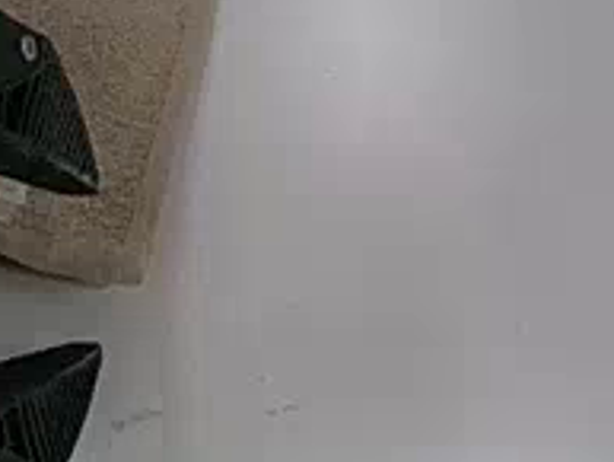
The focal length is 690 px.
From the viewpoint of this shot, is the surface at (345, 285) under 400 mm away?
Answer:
yes
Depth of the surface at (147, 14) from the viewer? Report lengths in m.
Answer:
0.283
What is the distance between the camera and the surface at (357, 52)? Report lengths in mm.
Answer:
323
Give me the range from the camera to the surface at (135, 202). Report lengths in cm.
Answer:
24.6
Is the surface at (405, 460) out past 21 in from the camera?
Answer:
no
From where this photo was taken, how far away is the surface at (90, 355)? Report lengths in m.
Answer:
0.181
